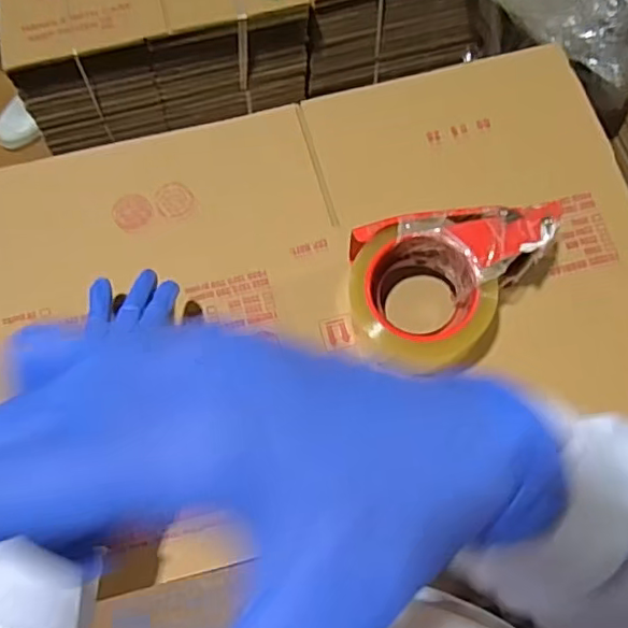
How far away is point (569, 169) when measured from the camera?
1.795ft

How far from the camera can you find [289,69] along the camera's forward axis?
4.084ft

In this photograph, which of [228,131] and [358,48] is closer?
[228,131]

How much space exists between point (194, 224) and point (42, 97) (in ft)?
2.645

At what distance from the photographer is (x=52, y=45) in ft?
3.595

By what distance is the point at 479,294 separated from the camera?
0.452 meters

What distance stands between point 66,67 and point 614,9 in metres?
0.913

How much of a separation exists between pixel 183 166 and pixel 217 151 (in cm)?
3.2

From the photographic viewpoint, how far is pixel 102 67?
1135mm

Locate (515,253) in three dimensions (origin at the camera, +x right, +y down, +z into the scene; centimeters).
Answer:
(14.2, -4.2, 45.3)

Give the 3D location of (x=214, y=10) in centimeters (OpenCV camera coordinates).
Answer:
(-17.1, -51.7, 110.5)

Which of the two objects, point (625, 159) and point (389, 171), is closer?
point (389, 171)

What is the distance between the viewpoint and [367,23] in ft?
3.906

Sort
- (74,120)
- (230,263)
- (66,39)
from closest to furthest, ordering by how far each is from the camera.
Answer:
(230,263) < (66,39) < (74,120)

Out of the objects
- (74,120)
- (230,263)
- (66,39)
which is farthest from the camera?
(74,120)

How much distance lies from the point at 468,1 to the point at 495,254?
3.051ft

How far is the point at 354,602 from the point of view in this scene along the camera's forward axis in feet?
0.418

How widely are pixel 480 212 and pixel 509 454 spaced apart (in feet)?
1.074

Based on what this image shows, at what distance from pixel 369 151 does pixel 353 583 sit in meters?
0.468

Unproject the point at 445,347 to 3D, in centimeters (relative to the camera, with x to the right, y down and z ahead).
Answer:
(9.6, 2.5, 46.4)

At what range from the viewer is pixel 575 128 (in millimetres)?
556

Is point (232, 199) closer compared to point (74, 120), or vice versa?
point (232, 199)

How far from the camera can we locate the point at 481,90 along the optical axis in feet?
1.885
